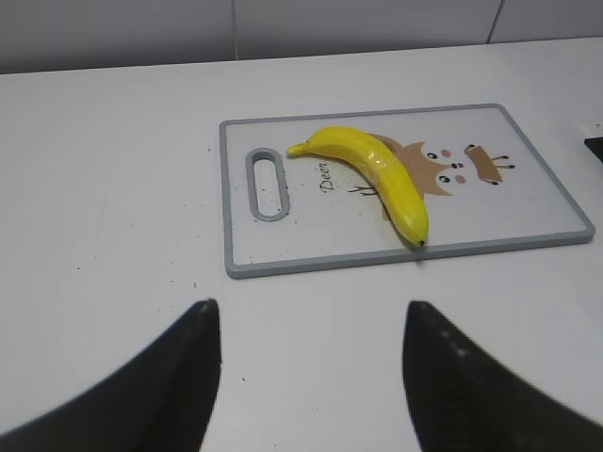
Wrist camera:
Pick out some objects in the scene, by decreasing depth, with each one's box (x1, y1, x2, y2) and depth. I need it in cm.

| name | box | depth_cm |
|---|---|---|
| black object | [584, 137, 603, 162] | 54.3 |
| white cutting board | [220, 105, 595, 278] | 48.4 |
| yellow banana | [287, 126, 429, 247] | 42.0 |

